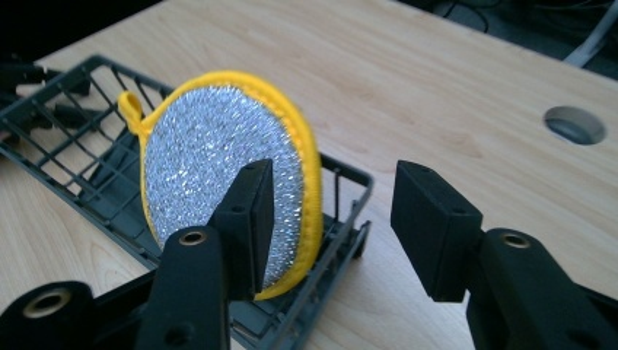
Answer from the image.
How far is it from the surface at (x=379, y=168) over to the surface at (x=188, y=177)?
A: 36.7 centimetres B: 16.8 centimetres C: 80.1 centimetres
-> B
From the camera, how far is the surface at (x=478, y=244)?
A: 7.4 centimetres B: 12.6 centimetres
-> A
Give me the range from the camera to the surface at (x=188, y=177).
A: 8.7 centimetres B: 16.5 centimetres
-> B
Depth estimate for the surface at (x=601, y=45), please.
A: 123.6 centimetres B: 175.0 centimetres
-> A
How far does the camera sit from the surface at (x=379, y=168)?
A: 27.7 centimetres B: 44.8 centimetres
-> A
